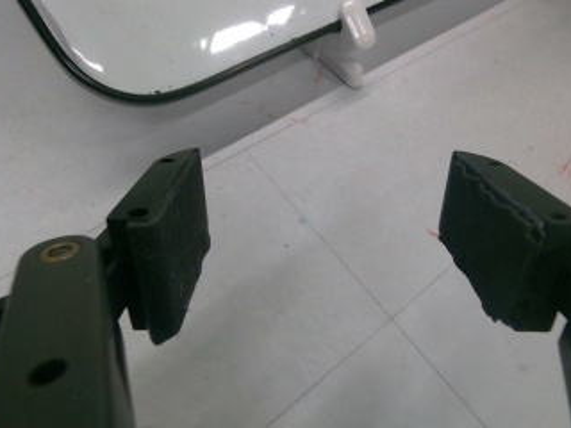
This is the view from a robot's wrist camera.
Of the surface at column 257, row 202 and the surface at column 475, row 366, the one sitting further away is the surface at column 257, row 202.
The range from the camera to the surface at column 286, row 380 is 4.8in.
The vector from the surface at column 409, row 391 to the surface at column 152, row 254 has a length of 3.7in.
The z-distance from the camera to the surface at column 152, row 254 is 3.0in.
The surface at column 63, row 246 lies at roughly 3.1in from the camera.
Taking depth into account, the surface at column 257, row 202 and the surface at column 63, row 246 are 3.4in apart.
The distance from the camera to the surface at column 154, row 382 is 4.7in.
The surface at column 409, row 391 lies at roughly 4.8in from the camera.
